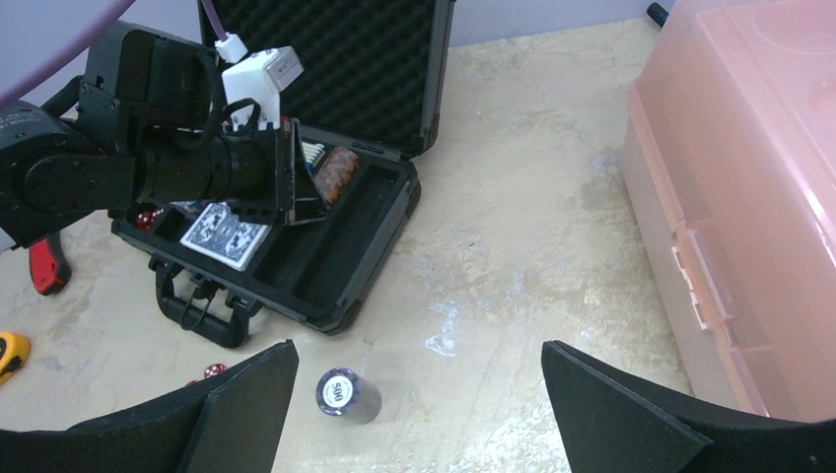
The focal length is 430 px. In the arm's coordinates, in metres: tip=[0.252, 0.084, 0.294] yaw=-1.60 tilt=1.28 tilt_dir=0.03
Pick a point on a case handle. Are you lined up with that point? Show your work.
Case handle: at (228, 334)
Spot straight below the gripper: (480, 441)
Error right in the picture ≈ -0.256 m
Error up in the picture ≈ 0.107 m
Picture right, in the arm's axes = (cos(yaw), sin(yaw)) = (cos(-1.60), sin(-1.60)) = (-0.029, -1.000)
Picture up, in the arm's axes = (-sin(yaw), cos(yaw)) = (1.000, -0.029)
Move = error right × picture right + error up × picture up = -0.256 × (-0.029, -1.000) + 0.107 × (1.000, -0.029) = (0.114, 0.253) m
Goal = tip + move = (0.252, 0.084) + (0.114, 0.253) = (0.366, 0.337) m
Length of the move = √(0.114² + 0.253²) = 0.277 m
Lined up (within 0.02 m)? 0.277 ≥ 0.02, so no
